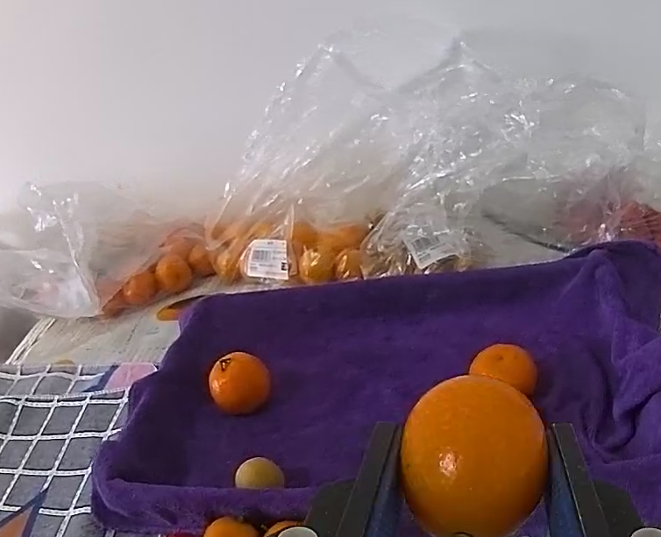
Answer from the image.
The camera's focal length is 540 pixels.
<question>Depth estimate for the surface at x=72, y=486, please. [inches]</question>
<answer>~13.3 inches</answer>
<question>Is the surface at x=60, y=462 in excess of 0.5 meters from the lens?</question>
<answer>Nope</answer>
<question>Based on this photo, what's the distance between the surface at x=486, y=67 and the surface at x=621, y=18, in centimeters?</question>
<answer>~14.9 centimeters</answer>
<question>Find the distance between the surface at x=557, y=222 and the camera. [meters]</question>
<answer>~0.415 meters</answer>
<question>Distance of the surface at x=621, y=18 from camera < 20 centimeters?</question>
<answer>Nope</answer>
